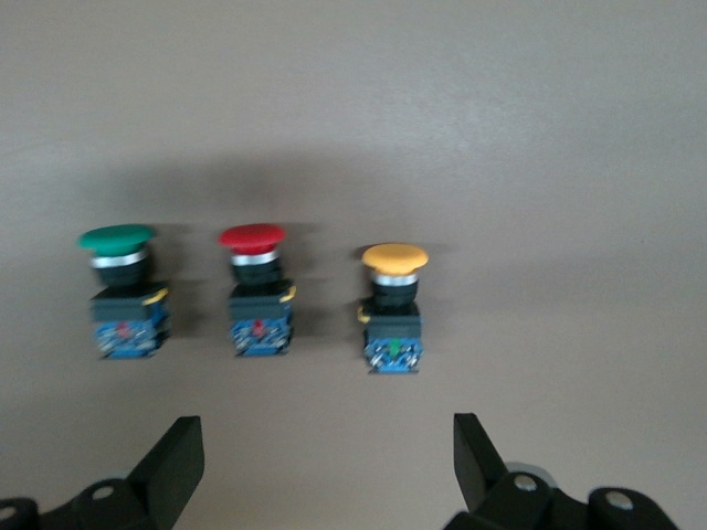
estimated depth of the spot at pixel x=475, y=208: 0.274 metres
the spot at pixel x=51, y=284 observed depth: 0.277 metres
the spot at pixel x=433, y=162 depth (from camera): 0.265 metres
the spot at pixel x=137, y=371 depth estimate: 0.296 metres
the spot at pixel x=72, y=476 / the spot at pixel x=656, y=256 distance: 0.447 metres
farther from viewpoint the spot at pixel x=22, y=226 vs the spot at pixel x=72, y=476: the spot at pixel x=72, y=476
